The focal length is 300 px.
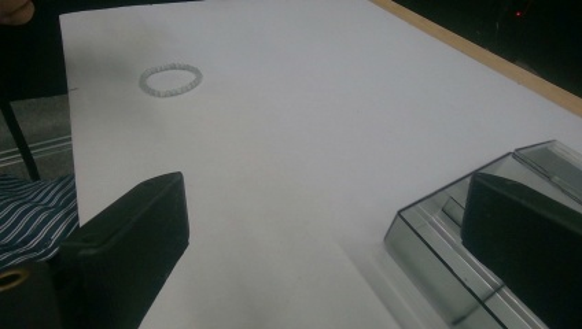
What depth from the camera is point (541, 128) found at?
32.6 centimetres

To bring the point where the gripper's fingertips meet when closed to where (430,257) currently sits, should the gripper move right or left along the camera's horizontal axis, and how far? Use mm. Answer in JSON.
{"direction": "right", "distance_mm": 70}

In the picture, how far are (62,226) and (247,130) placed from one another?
0.193 metres

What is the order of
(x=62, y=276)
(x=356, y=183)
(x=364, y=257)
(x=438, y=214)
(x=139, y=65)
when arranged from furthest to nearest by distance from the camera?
(x=139, y=65) → (x=356, y=183) → (x=438, y=214) → (x=364, y=257) → (x=62, y=276)

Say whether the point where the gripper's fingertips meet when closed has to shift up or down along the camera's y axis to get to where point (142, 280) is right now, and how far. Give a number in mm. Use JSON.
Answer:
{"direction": "down", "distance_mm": 20}

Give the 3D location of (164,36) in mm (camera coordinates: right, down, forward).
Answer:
(-176, -178, 413)

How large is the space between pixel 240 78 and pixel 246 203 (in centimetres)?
18.0

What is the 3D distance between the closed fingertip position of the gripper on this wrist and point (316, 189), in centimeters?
13.4

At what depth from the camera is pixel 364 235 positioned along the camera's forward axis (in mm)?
219

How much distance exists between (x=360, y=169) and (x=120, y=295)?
228mm

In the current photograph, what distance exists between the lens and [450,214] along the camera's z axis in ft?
0.731

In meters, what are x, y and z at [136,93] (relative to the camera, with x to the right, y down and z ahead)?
(-0.164, -0.075, 0.316)

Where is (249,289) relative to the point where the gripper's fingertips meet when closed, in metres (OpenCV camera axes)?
(-0.035, 0.072, 0.074)

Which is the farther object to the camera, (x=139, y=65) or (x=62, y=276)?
(x=139, y=65)

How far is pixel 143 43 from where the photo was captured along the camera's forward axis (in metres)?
0.394

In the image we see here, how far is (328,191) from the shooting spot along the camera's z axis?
0.245 m

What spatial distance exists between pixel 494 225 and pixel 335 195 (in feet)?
0.544

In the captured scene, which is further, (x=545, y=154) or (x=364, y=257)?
(x=545, y=154)

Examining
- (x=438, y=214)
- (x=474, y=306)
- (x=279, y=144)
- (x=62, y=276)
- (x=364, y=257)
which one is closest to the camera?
(x=62, y=276)

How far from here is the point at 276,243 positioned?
209mm

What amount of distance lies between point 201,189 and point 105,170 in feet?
0.269

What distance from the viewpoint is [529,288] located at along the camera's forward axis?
7.1cm

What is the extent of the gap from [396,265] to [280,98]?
208mm

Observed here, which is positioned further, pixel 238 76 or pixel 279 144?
pixel 238 76

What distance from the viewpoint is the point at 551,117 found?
342 millimetres

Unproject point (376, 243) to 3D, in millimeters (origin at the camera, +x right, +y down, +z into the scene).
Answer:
(62, 57, 216)

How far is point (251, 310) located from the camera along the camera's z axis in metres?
0.178
